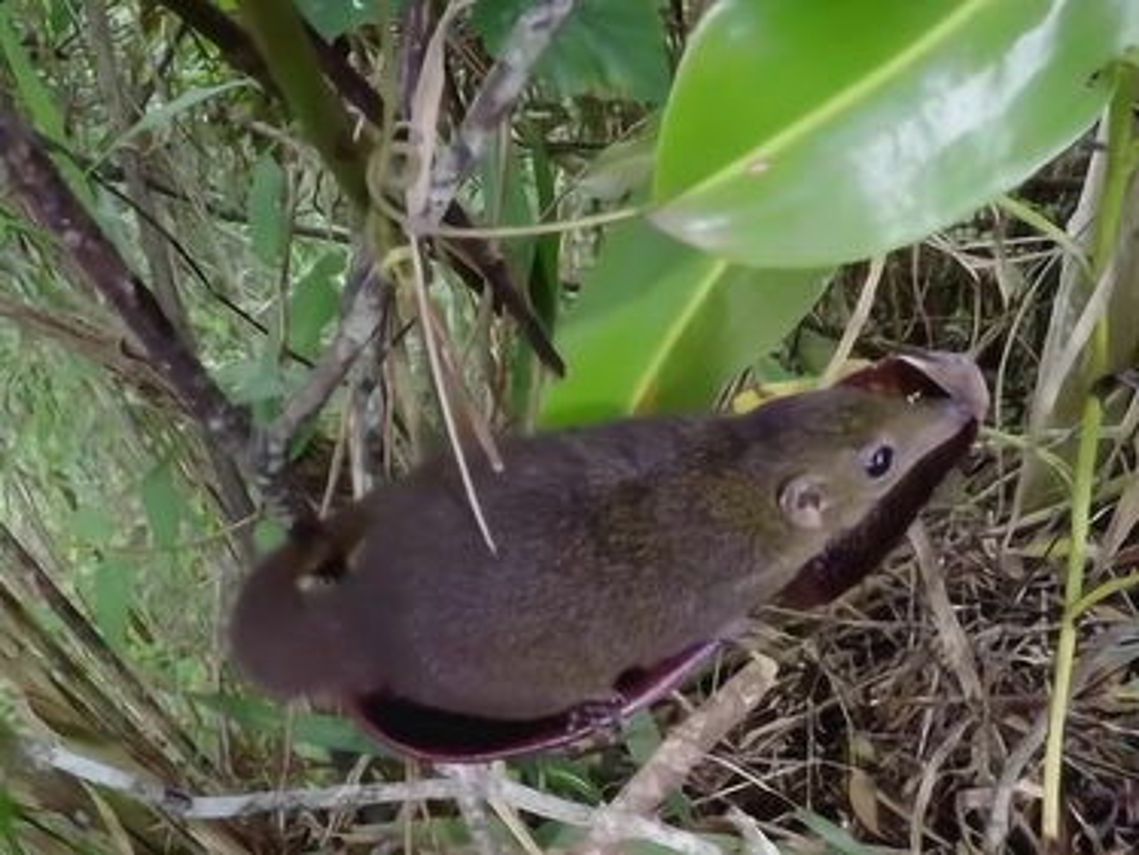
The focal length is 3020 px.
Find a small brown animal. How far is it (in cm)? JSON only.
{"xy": [586, 564], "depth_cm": 67.7}
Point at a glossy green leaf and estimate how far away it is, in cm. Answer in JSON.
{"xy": [668, 327], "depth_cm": 73.7}
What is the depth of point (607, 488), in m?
0.69
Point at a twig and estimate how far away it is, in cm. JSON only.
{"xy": [330, 363], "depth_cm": 69.6}
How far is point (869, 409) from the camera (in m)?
0.74
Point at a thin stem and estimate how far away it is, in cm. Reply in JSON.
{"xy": [1085, 454], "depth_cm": 75.3}
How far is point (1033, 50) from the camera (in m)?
0.67
